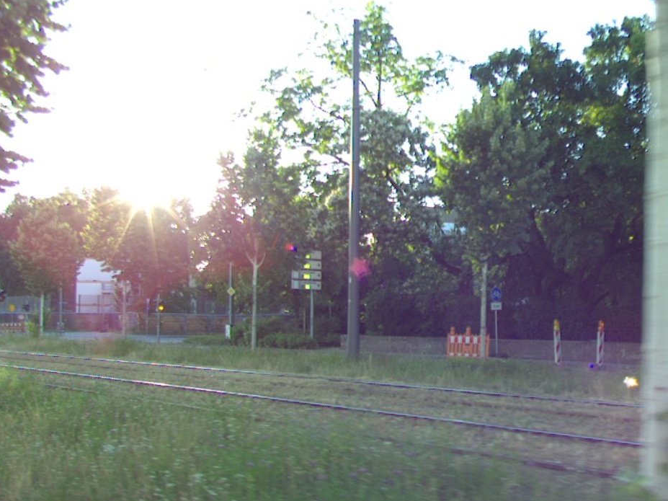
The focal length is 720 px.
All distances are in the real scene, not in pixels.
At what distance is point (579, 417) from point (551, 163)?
907 cm

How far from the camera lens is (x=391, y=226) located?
36035 millimetres

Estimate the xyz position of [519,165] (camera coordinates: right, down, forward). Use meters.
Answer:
(4.32, -1.93, 16.44)

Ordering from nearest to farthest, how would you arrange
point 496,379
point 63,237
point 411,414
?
point 411,414
point 496,379
point 63,237

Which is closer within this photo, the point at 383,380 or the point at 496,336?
the point at 383,380

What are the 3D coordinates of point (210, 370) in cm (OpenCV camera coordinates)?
(-307, 300, 1874)

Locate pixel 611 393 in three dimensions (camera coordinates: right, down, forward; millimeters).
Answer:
(4870, 2439, 11985)

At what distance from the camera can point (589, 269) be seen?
35.1m

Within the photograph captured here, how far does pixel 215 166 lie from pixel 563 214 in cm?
1234

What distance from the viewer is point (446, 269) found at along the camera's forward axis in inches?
1552

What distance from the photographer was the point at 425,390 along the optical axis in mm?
12857

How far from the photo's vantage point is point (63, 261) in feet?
131

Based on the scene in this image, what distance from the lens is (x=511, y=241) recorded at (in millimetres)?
17492

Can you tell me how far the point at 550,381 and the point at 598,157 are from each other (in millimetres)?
12503

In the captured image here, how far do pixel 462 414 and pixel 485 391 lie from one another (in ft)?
11.2

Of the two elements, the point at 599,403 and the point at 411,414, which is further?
the point at 599,403

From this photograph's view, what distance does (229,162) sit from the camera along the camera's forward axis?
24982 millimetres

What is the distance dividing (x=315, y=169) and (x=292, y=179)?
2384 centimetres

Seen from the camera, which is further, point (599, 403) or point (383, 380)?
point (383, 380)

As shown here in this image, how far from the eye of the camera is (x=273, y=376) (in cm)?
1659

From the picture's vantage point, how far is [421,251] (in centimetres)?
4153

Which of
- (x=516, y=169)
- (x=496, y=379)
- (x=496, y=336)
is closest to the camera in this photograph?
(x=496, y=379)

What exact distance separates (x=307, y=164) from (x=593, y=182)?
1153 inches
